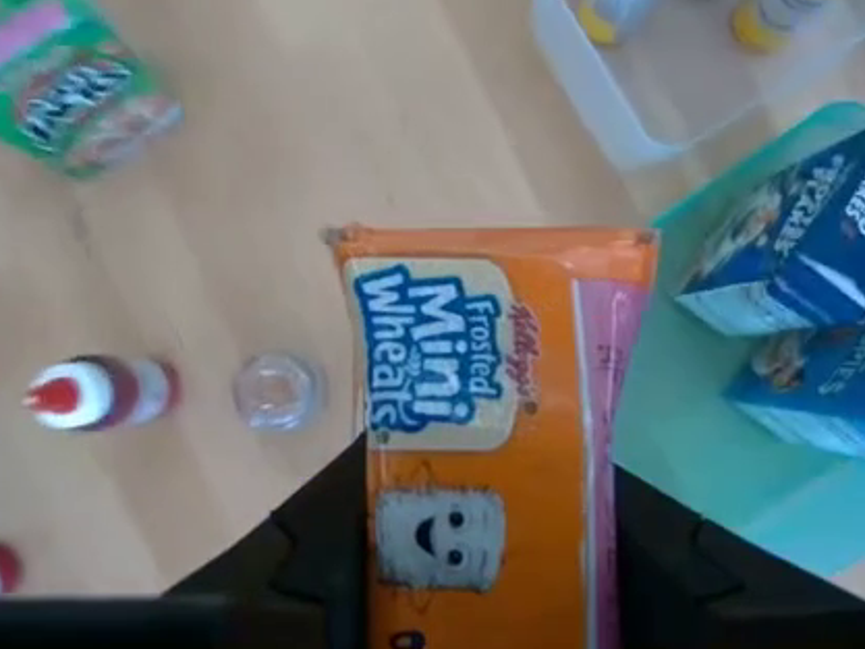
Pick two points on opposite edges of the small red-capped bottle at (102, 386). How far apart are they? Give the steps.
Physical size ≈ 3.2 cm
Edges: (102, 357), (102, 430)
Apparent size = 430 - 357 = 73 px
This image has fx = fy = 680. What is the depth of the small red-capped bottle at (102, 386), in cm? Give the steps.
Distance = focal length × physical size / apparent size = 680 × 3.2 / 73 = 29.8 cm
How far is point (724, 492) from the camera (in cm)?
37.4
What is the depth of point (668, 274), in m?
0.38
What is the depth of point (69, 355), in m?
0.38
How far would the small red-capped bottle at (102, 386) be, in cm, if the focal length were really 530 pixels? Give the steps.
Distance = focal length × physical size / apparent size = 530 × 3.2 / 73 = 23.2 cm
